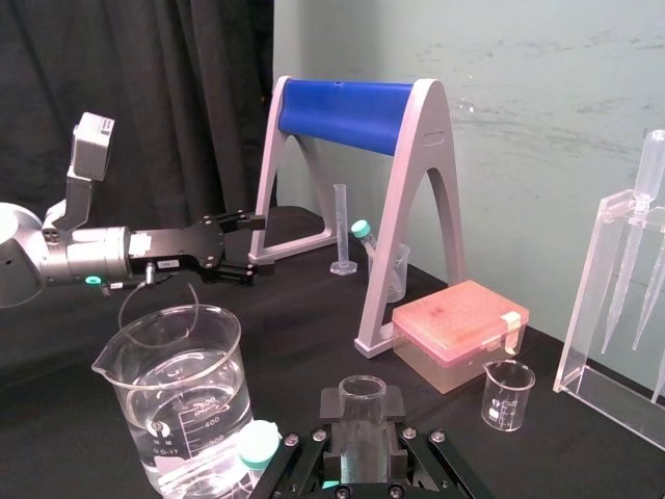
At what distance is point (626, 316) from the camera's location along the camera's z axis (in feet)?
2.007

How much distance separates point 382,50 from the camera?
93.7 cm

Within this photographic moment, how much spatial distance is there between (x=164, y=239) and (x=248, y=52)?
25.41 inches

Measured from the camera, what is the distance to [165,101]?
104.0 cm

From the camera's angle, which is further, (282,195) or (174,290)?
(282,195)

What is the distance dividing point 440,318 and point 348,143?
21.4cm

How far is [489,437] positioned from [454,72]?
0.683 meters

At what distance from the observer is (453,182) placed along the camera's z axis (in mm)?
423

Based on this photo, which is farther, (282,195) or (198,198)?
(282,195)

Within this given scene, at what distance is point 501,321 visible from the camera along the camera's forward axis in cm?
40.2

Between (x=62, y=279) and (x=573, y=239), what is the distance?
0.719 m

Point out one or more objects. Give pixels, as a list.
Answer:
- upright test tube (363,397)

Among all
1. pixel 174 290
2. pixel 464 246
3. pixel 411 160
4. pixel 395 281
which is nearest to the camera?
pixel 411 160

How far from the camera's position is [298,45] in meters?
1.236

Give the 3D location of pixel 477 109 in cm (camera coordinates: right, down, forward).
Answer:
(26.5, -27.6, 76.7)

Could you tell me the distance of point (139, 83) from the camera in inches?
40.85

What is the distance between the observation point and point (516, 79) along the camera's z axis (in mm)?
684

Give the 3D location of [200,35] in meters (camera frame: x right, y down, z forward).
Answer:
(-0.288, -0.465, 0.856)
